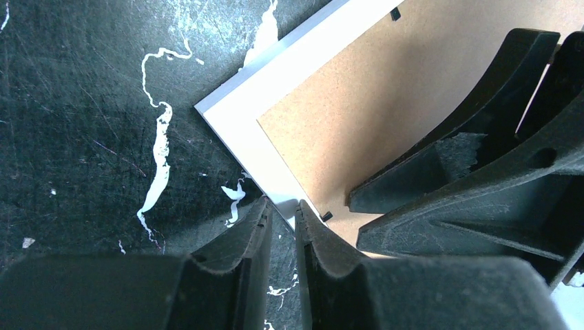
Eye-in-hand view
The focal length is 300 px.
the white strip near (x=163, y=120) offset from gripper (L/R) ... Left 4.6 cm.
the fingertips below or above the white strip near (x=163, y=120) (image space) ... Below.
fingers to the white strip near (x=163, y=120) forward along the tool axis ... 0.7 cm.
